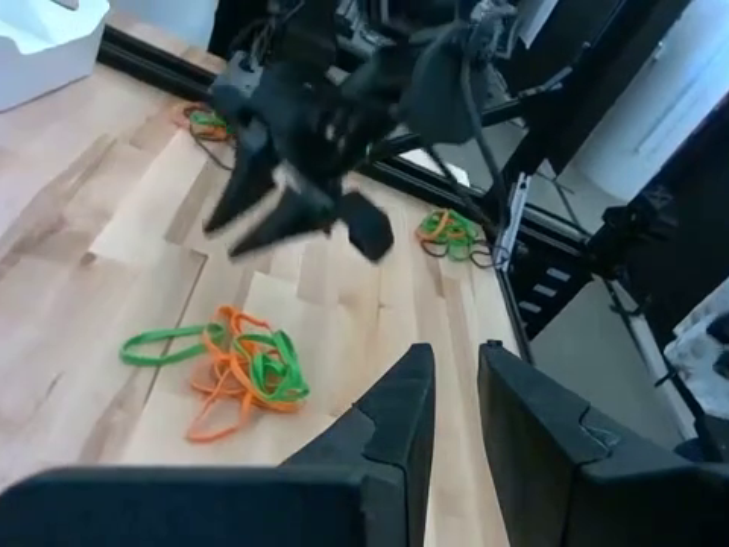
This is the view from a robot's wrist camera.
Operator: is point (659, 280) further away than 80 inches from cam
Write 1 for yes and 0 for no.
Robot: 1
Operator: how far past point (544, 395) is point (107, 319), depth-wise
Don't use digits.
Robot: Twelve inches
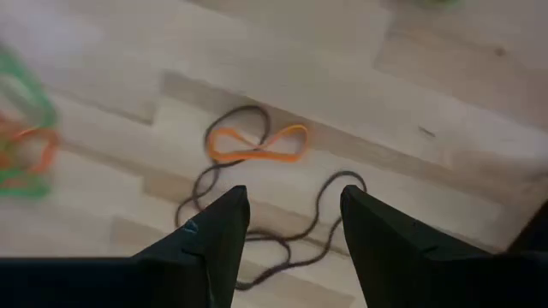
Operator: is point (443, 55) further away than 9 inches from cam
Write 1 for yes and 0 for no.
Robot: 0
